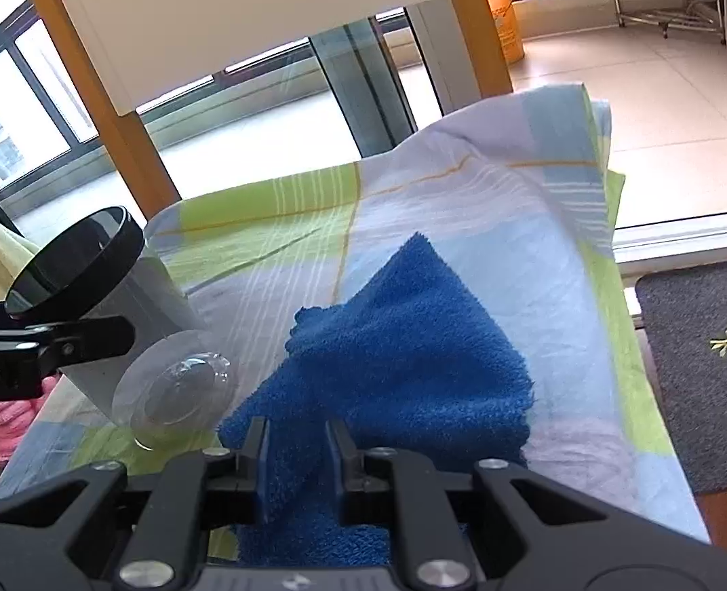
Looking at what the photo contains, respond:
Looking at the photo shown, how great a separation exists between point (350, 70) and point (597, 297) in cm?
57.1

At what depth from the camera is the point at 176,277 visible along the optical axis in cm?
42.6

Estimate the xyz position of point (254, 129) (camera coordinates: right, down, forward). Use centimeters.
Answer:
(-49.9, -78.7, 227.5)

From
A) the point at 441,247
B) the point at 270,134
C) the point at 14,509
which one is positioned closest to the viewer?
the point at 14,509

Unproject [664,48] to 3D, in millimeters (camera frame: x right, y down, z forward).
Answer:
(1227, -961, 1575)

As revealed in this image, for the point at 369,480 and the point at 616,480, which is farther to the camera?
the point at 616,480

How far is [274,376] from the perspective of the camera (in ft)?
0.697

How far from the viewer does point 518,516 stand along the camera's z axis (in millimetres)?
69

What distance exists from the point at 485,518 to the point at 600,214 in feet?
1.042

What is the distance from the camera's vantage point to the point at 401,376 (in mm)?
214

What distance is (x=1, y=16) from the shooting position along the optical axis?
1.905 m

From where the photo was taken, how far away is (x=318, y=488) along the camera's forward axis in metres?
0.190

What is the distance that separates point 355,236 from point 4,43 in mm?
2899

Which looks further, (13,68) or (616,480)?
(13,68)

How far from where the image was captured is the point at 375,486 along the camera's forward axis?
0.299 ft

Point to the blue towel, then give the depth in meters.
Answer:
(401,361), 0.214 meters

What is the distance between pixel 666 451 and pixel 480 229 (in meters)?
0.186

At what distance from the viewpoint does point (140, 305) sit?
0.241 metres
